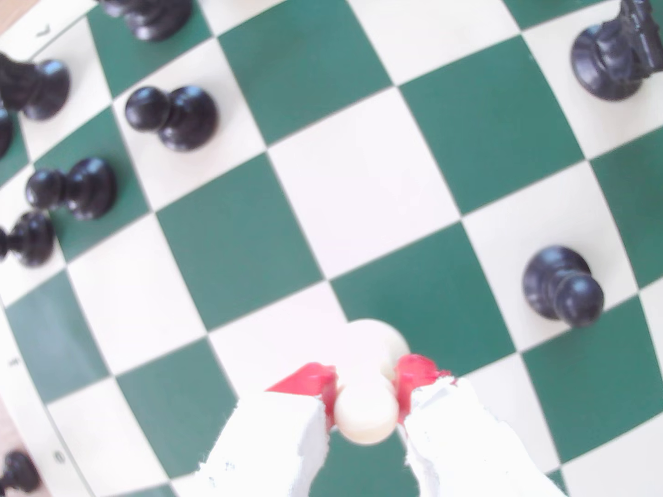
Input: Can you tell if the point at (92, 73) is more than 9 centimeters away from the camera? Return a boolean.
Output: True
Input: Does the point at (556, 146) lie beyond 9.3 centimeters of the camera? Return a boolean.
Output: True
Input: depth of the point at (641, 70)
Answer in centimetres.
Output: ~10.6 centimeters
Input: Please give distance of the point at (529, 143) from the point at (638, 425). Answer in centimetres.
Output: ~8.5 centimeters
Input: Estimate the camera's range to the point at (529, 143). Answer in centimetres.
Output: ~13.3 centimeters
